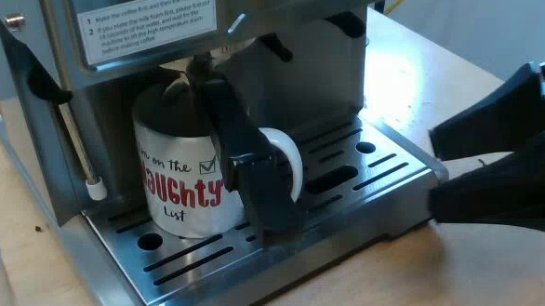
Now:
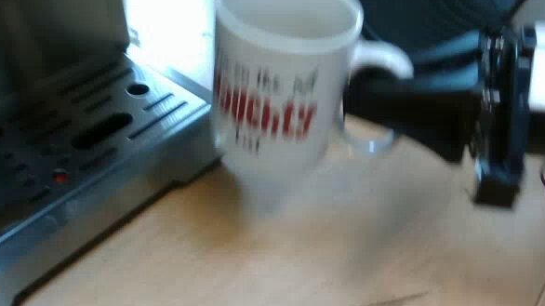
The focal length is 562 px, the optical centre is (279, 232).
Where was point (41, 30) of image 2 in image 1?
[297, 89]
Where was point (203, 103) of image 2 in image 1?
[423, 166]
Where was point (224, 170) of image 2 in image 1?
[431, 232]
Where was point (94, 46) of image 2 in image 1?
[333, 106]
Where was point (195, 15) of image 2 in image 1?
[419, 85]
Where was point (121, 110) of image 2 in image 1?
[349, 164]
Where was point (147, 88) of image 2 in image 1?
[374, 148]
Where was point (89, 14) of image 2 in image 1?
[337, 79]
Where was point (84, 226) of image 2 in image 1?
[304, 260]
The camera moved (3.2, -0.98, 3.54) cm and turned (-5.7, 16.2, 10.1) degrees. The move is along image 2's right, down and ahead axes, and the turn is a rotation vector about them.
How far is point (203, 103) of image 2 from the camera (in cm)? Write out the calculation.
In image 1: (423, 166)
Lens distortion: small
Corrected for the turn = (423, 166) rotated by (5.7, -16.2, -10.1) degrees = (244, 101)
Shift in x = 244 − 203 = 41 px
Pixels from centre = 244 − 279 = -35 px
Depth = (focal length × move right − pixels from centre × move ahead) ÷ shift = (562 × 3.2 − (-35) × 3.54) ÷ 41 = (1798.4 − (-123.9)) ÷ 41 = 1922.3 ÷ 41 = 46.9 cm
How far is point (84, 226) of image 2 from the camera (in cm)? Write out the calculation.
In image 1: (304, 260)
Lens distortion: small
Corrected for the turn = (304, 260) rotated by (5.7, -16.2, -10.1) degrees = (143, 213)
Shift in x = 143 − 84 = 59 px
Pixels from centre = 143 − 279 = -136 px
Depth = (focal length × move right − pixels from centre × move ahead) ÷ shift = (562 × 3.2 − (-136) × 3.54) ÷ 59 = (1798.4 − (-481.44)) ÷ 59 = 2279.84 ÷ 59 = 38.6 cm
